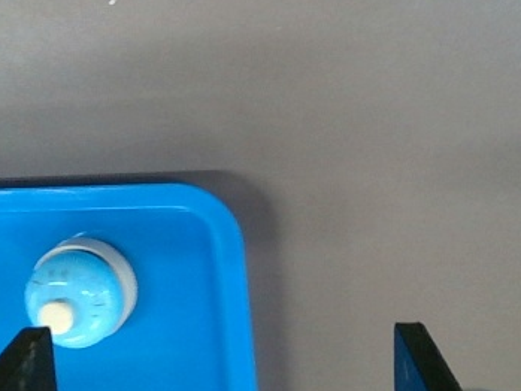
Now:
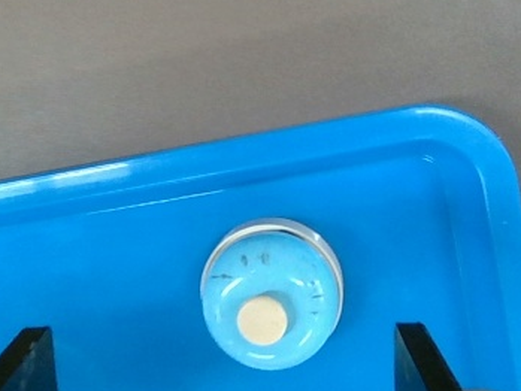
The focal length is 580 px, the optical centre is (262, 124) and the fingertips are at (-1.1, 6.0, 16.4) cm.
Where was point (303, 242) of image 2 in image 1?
[100, 262]
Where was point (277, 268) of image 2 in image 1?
[72, 282]
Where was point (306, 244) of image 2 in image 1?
[102, 263]
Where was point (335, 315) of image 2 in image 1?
[116, 316]
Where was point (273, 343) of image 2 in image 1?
[65, 333]
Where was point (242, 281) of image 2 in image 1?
[47, 288]
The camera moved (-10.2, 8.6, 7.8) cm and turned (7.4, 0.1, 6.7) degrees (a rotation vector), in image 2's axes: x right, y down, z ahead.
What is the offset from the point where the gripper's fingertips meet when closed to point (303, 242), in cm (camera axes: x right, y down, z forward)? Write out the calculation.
In image 1: (100, 262)
Lens distortion: small
Corrected for the turn = (100, 262) rotated by (-7.4, -0.1, -6.7) degrees = (114, 363)
Disparity in x = 114 − 303 = -189 px
Pixels from centre = 114 − 262 = -148 px
Depth = (focal length × move right − pixels from centre × move ahead) ÷ disparity = (580 × (-10.2) − (-148) × 7.8) ÷ (-189) = (-5916 − (-1154.4)) ÷ (-189) = -4761.6 ÷ (-189) = 25.2 cm
Right of the camera = (x − centre x) × depth ÷ focal length = (303 − 262) × 25.2 ÷ 580 = 1.8 cm
Down from the camera = (y − centre y) × depth ÷ focal length = (242 − 124) × 25.2 ÷ 580 = 5.1 cm
Offset = (right, down, depth) − fingertips = (1.8, 5.1, 25.2) − (-1.1, 6.0, 16.4) = (2.9, -0.9, 8.8) cm
Between the fingers? no
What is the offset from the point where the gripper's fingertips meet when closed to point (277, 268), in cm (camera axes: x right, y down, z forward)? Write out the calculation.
In image 1: (72, 282)
Lens distortion: small
Corrected for the turn = (72, 282) rotated by (-7.4, -0.1, -6.7) degrees = (87, 389)
Disparity in x = 87 − 277 = -190 px
Pixels from centre = 87 − 262 = -175 px
Depth = (focal length × move right − pixels from centre × move ahead) ÷ disparity = (580 × (-10.2) − (-175) × 7.8) ÷ (-190) = (-5916 − (-1365)) ÷ (-190) = -4551 ÷ (-190) = 24.0 cm
Right of the camera = (x − centre x) × depth ÷ focal length = (277 − 262) × 24.0 ÷ 580 = 0.6 cm
Down from the camera = (y − centre y) × depth ÷ focal length = (268 − 124) × 24.0 ÷ 580 = 6.0 cm
Offset = (right, down, depth) − fingertips = (0.6, 6.0, 24.0) − (-1.1, 6.0, 16.4) = (1.7, 0.0, 7.6) cm
Between the fingers? no
